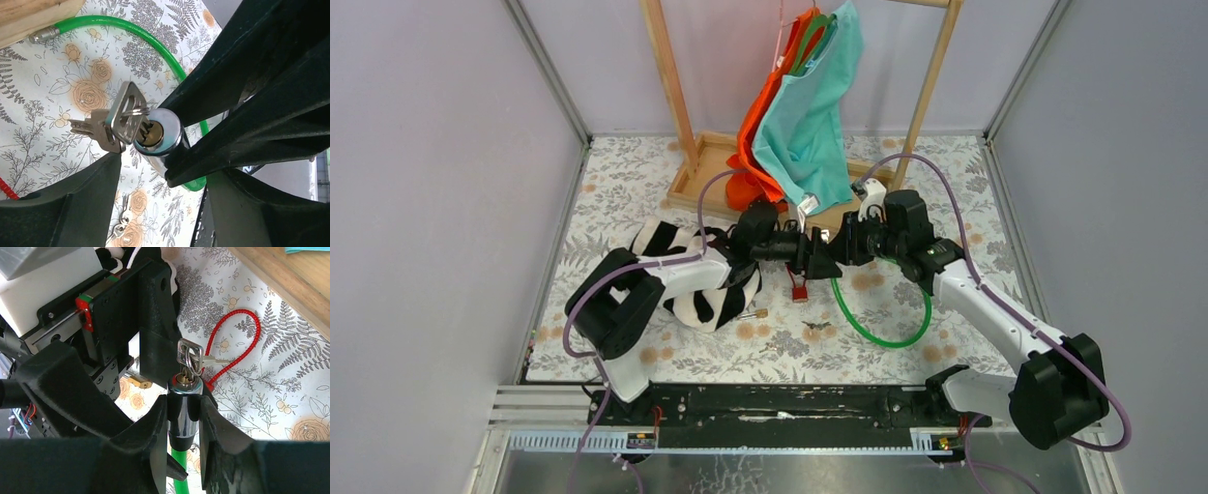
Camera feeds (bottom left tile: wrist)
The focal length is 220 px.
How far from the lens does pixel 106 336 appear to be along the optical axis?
141 mm

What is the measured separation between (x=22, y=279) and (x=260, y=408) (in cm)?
26.0

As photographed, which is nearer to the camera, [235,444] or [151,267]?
[235,444]

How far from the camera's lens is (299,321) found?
0.25m

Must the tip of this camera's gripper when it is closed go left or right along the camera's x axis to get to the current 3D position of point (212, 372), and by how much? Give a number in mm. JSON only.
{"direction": "right", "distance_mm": 53}

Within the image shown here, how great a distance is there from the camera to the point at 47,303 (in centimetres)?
11.7

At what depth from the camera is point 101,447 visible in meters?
0.04

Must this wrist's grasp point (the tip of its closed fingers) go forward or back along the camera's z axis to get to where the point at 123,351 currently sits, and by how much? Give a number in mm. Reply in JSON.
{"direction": "forward", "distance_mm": 46}

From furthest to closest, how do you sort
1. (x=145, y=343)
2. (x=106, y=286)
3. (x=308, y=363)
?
(x=308, y=363) → (x=145, y=343) → (x=106, y=286)

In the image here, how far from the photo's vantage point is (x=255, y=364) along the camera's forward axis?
0.28 meters

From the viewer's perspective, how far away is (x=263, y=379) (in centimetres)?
26.9

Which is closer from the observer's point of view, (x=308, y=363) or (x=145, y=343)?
(x=145, y=343)

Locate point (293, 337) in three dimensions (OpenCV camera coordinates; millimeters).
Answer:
(155, -40, 254)

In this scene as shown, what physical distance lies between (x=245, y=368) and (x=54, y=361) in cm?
24.0

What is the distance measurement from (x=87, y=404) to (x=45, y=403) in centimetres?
1.8

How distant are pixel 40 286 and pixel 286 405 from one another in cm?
26.1

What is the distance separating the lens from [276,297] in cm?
26.8

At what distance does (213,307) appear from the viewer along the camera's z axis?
313 millimetres

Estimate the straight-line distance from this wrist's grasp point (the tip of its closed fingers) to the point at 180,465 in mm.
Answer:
45

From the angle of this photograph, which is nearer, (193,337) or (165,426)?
(165,426)

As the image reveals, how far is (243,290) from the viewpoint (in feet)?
0.96

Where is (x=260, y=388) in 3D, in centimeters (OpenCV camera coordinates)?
(12.0, 2.2, 27.0)

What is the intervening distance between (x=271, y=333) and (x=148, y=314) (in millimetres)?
184

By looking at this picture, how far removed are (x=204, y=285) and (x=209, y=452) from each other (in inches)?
11.26

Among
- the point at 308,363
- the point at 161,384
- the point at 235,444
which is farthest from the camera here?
the point at 308,363

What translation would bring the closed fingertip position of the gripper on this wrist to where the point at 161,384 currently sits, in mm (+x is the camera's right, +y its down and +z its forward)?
(-16, -8, 53)

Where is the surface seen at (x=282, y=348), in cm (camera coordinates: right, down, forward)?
(14.4, -2.7, 26.0)
